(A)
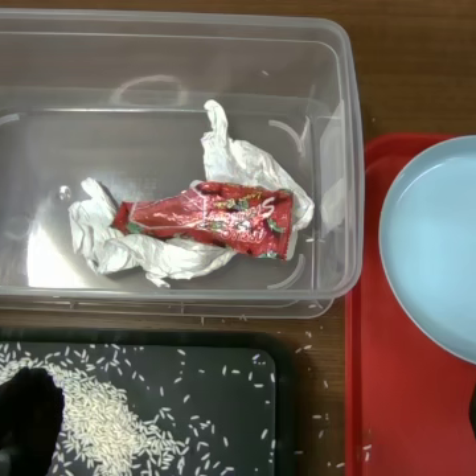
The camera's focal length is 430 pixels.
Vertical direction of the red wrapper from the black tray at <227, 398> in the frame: up
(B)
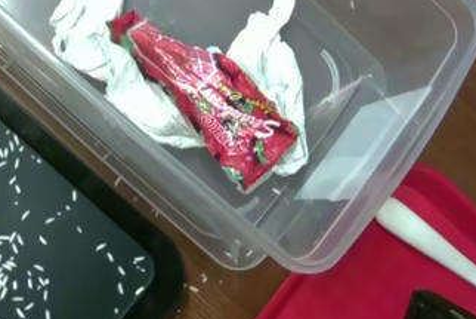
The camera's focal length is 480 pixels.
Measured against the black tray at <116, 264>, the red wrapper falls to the right in the image.
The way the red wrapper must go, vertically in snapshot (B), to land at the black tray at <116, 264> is down.
